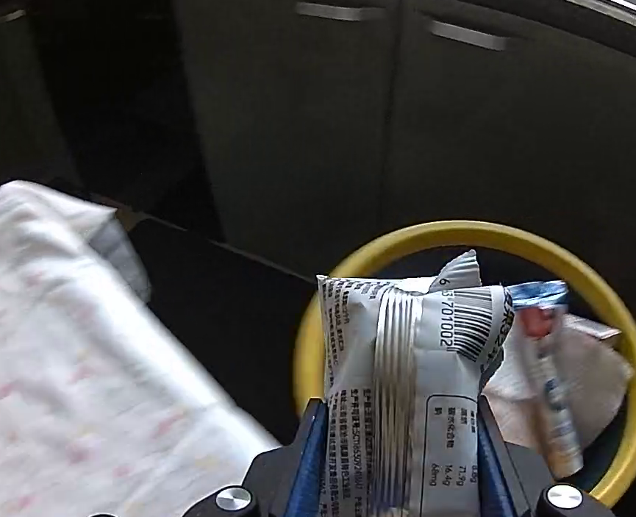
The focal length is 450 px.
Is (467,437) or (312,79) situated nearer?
(467,437)

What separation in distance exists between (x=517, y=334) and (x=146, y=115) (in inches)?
35.70

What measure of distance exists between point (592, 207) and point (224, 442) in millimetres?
564

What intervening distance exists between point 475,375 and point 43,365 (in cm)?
22.8

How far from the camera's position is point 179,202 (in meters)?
1.108

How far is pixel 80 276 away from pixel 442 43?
472 millimetres

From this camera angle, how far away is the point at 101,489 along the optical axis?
0.566ft

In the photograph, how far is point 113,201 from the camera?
4.287 feet

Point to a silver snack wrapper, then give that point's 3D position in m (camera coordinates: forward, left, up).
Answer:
[406,379], at (0.100, -0.020, -0.028)

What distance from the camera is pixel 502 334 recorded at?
0.107 m

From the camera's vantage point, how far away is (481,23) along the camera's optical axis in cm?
45.4

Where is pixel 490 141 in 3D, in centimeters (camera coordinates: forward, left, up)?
(56.2, -22.5, 16.1)

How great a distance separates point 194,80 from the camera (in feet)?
2.518

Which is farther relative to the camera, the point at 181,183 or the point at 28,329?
the point at 181,183

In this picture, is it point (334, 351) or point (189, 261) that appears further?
point (189, 261)

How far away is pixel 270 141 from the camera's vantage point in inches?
30.91

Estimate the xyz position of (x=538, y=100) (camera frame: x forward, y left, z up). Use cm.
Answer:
(48.2, -26.0, 20.0)

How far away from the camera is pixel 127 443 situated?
0.188m
